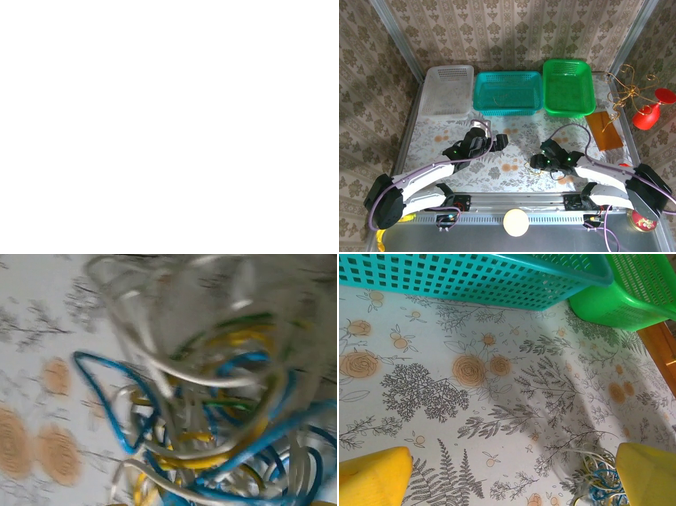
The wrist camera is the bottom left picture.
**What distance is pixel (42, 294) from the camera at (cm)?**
16.2 cm.

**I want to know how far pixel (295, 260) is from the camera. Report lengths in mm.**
96 mm.

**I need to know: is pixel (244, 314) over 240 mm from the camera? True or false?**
False.

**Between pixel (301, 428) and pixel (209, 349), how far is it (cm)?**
3.7 cm.

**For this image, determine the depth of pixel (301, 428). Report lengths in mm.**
100 mm.

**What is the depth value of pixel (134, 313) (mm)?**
133 mm.

